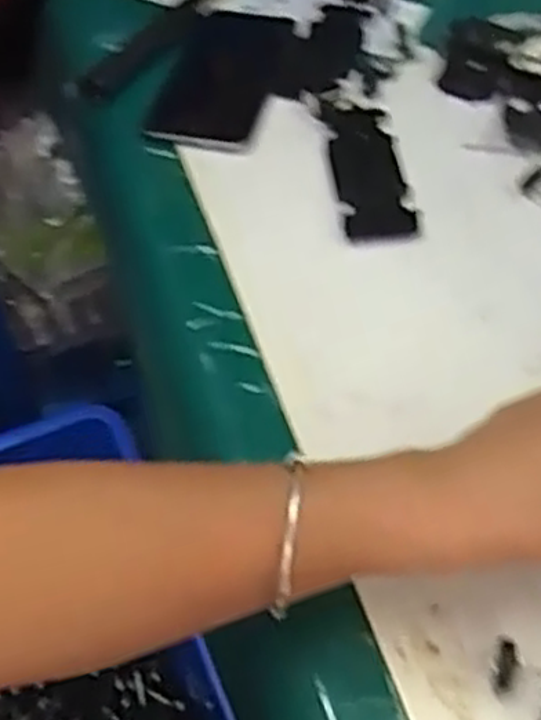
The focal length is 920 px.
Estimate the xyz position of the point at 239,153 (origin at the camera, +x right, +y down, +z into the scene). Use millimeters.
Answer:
(-20, -136, 596)

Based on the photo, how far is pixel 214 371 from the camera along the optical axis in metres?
0.488

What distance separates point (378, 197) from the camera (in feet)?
1.832

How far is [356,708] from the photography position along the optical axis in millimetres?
376

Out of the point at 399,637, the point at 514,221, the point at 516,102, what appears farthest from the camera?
the point at 516,102

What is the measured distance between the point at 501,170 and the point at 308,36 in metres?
0.206

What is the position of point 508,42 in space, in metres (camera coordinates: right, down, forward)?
(0.179, -0.239, 0.661)

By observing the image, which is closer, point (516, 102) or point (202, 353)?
point (202, 353)

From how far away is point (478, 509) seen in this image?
353mm

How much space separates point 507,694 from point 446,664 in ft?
0.088

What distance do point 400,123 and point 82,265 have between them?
0.468 meters

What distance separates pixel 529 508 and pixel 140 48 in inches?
18.79

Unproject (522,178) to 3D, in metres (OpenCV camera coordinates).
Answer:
(0.160, -0.115, 0.566)

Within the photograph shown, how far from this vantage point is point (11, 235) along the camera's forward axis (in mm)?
903

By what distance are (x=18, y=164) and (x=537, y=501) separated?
680 millimetres

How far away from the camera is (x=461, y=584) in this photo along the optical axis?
1.335ft

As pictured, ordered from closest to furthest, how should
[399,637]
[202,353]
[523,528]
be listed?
1. [523,528]
2. [399,637]
3. [202,353]

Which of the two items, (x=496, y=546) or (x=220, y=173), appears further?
(x=220, y=173)

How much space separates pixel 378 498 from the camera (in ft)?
1.162

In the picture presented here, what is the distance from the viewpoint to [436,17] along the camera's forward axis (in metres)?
0.732

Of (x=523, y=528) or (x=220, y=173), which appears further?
(x=220, y=173)

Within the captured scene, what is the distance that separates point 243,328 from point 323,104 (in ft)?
0.670

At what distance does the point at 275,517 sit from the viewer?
0.345 meters
